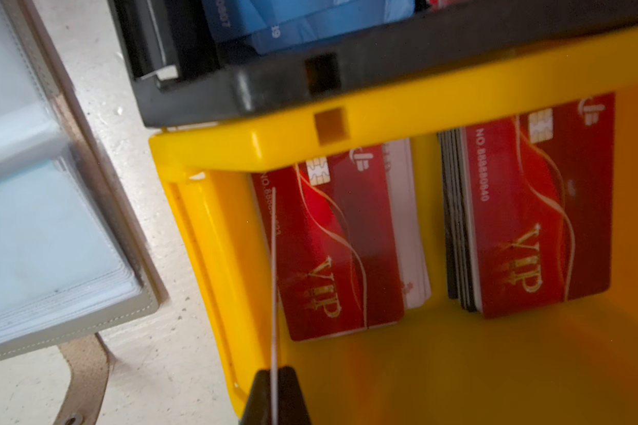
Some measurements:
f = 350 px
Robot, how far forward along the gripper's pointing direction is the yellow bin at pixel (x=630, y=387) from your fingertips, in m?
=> Approximately 0.012 meters.
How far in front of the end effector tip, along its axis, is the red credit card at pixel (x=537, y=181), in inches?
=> Still 2.3 inches.
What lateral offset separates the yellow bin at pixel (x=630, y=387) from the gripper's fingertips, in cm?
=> Around 11.9 centimeters right.
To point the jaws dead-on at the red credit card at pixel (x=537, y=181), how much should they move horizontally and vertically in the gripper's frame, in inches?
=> To center the red credit card at pixel (x=537, y=181) on the tool axis, the gripper moves 4.0 inches right and 1.2 inches up.
